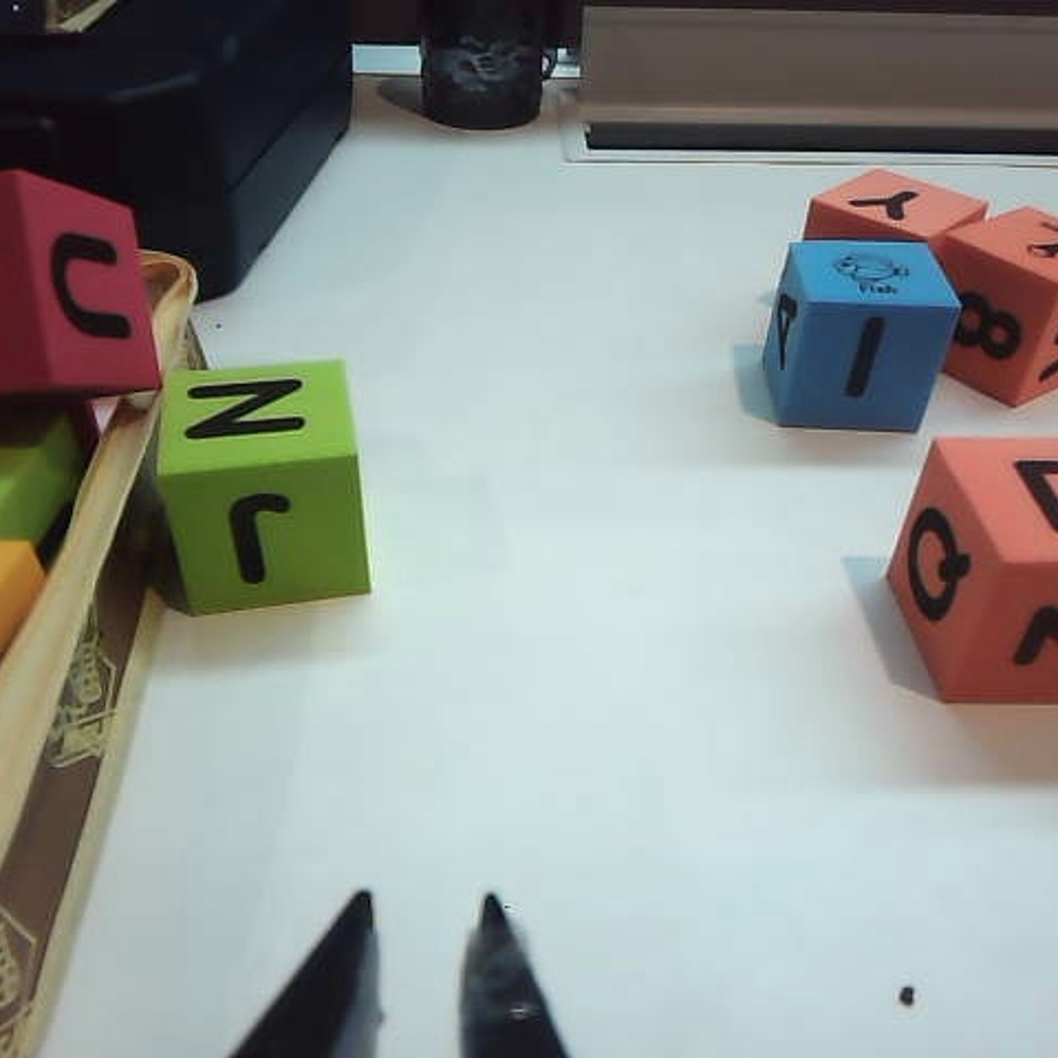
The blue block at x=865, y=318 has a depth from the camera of 13 inches.
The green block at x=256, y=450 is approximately 2 inches in width.
